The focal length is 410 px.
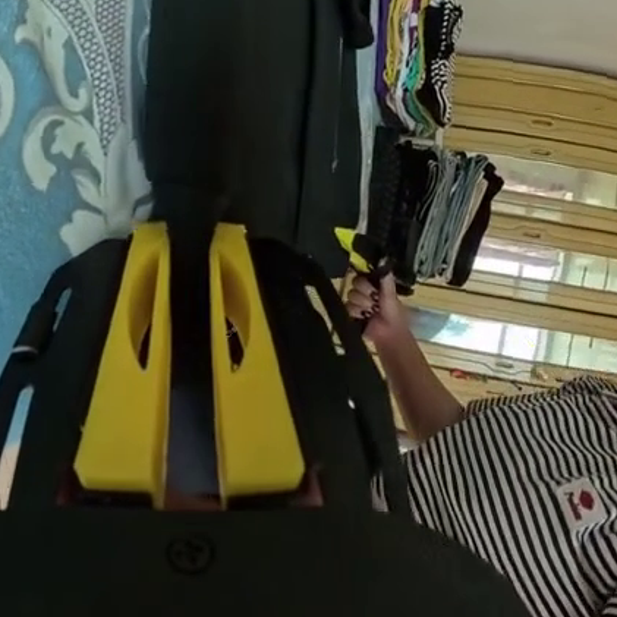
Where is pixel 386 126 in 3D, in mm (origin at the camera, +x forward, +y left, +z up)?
(1309, -284, 589)

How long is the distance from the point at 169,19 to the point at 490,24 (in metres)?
1.989

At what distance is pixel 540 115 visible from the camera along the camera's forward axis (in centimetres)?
181.1

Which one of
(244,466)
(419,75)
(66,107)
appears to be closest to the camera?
(244,466)

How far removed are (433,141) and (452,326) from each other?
42.09 inches

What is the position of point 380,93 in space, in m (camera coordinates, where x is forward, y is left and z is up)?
(1.168, -0.250, 0.640)

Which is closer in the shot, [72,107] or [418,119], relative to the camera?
[72,107]

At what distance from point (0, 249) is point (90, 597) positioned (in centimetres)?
10.9

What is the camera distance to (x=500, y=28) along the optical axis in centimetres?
155.7

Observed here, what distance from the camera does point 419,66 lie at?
3.714 feet

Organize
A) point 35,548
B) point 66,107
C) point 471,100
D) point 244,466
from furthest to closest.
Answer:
point 471,100
point 66,107
point 244,466
point 35,548

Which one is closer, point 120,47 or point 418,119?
point 120,47

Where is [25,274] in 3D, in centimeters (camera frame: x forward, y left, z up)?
(11.7, 9.5, 0.9)

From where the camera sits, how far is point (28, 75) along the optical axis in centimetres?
9.7

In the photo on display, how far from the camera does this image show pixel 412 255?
52.37 inches

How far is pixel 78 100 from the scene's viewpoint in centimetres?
12.2

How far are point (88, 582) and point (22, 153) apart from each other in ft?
0.407

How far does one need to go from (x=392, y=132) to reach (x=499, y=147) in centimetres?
91.6

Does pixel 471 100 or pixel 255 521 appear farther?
pixel 471 100

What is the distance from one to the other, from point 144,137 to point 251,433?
0.508 ft

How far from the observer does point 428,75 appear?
3.724ft

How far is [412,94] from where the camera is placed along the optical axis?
118.3 cm

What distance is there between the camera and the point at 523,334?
2063 millimetres
